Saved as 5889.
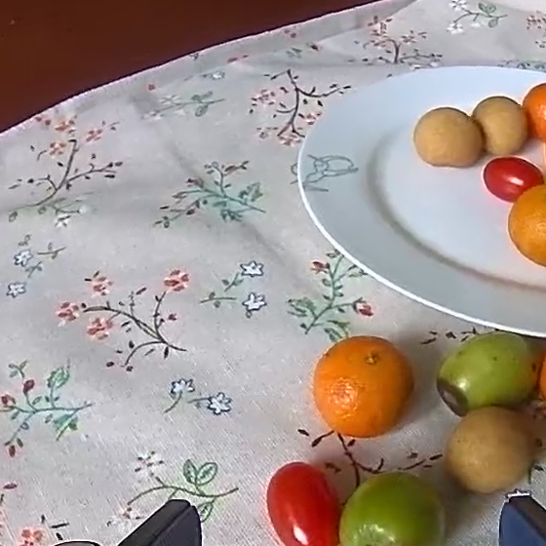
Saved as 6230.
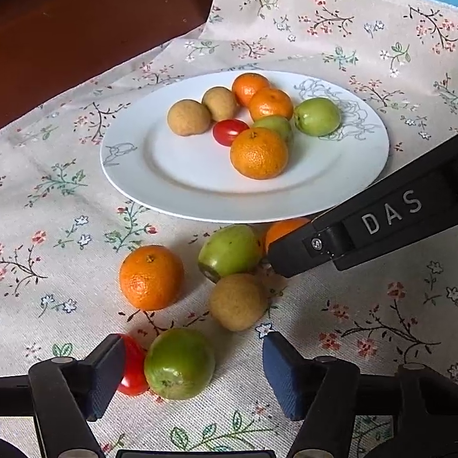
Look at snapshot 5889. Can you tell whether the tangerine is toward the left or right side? right
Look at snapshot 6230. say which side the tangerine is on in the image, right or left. left
